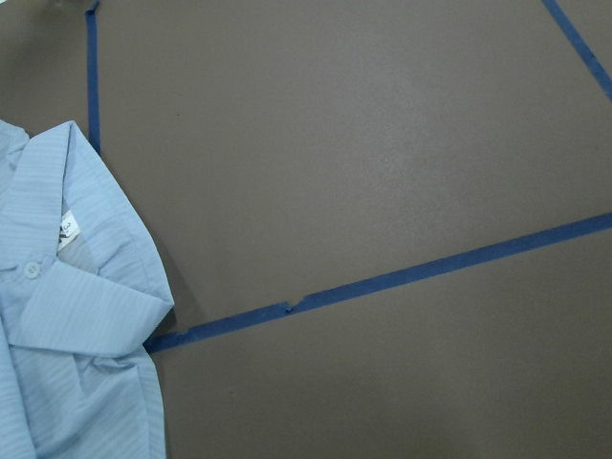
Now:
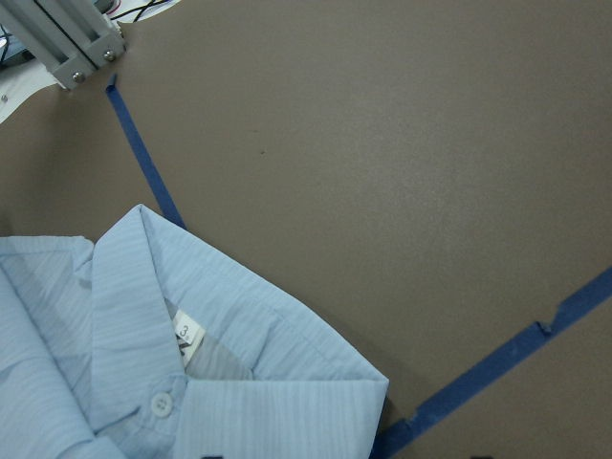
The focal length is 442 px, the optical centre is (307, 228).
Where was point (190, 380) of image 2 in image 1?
[57, 260]
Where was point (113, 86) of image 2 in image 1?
[92, 11]
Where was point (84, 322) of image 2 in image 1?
[1, 195]
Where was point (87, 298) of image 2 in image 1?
[10, 178]
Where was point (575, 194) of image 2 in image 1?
[358, 228]
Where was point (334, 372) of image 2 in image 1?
[148, 288]
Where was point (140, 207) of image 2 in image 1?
[71, 123]
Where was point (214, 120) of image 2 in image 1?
[156, 73]
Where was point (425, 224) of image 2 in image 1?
[257, 212]
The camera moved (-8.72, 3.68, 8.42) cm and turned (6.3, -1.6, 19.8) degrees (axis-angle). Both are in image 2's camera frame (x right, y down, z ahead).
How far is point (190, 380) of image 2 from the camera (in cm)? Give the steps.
Same point in image 1: (57, 260)
Lens distortion: small
With the camera's turn undone = (57, 260) rotated by (-6.3, 1.6, -19.8) degrees = (101, 390)
Parallax in x = 101 - 190 = -89 px
Pixels from centre = 101 - 307 = -206 px
Depth = (focal length × move right - pixels from centre × move ahead) / parallax = (442 × (-8.72) - (-206) × 8.42) / (-89) = (-3854.24 - (-1734.52)) / (-89) = -2119.72 / (-89) = 23.8 cm
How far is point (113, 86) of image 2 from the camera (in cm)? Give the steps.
Same point in image 1: (92, 11)
Lens distortion: small
With the camera's turn undone = (92, 11) rotated by (-6.3, 1.6, -19.8) degrees = (65, 148)
Parallax in y = 148 - 86 = 62 px
Pixels from centre = 148 - 228 = -80 px
Depth = (focal length × move down - pixels from centre × move ahead) / parallax = (442 × 3.68 - (-80) × 8.42) / 62 = (1626.56 - (-673.6)) / 62 = 2300.16 / 62 = 37.1 cm
